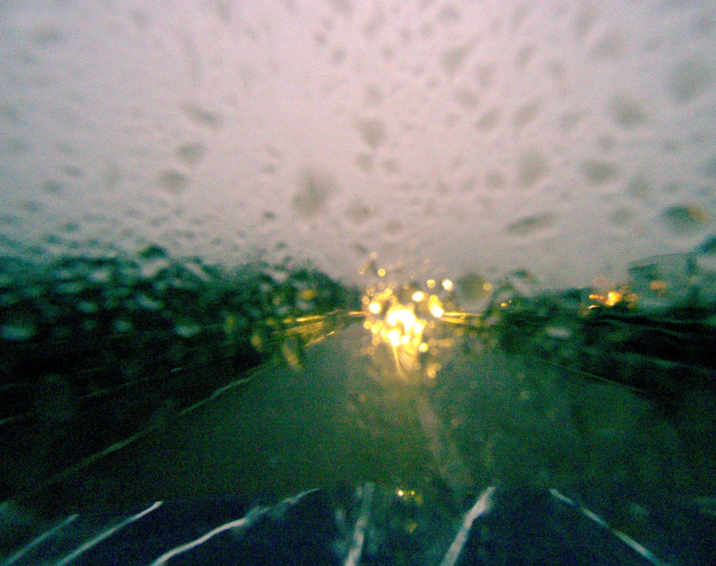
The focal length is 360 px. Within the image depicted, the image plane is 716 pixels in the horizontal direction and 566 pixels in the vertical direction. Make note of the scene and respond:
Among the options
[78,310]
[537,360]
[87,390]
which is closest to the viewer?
[87,390]

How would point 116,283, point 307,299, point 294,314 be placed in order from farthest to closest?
point 116,283, point 307,299, point 294,314

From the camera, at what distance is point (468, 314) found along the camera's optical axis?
22930 millimetres

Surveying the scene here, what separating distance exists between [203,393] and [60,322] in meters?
87.0

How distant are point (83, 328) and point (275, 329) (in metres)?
83.1

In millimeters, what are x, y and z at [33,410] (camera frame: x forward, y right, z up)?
(4070, -3649, -1445)

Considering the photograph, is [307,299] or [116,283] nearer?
[307,299]

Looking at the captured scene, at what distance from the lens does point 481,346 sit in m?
13.9

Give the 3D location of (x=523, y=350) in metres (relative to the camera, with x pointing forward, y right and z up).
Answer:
(11.78, 5.65, -2.31)

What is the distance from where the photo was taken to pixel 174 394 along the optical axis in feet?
23.6

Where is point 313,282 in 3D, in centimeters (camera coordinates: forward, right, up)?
(3803, -463, 1)

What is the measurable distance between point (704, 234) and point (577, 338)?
8827mm

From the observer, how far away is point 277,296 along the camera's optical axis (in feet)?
82.0

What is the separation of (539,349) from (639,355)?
16.9 ft

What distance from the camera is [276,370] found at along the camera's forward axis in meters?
10.1

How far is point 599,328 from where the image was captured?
28.5 ft

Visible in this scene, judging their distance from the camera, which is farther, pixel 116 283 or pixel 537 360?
pixel 116 283

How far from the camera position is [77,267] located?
7843 centimetres

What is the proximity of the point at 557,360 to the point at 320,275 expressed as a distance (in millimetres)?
33755

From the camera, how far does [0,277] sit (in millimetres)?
68918

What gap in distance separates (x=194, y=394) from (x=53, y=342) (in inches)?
3649

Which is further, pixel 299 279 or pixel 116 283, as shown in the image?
pixel 116 283

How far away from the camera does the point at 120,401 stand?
5772mm
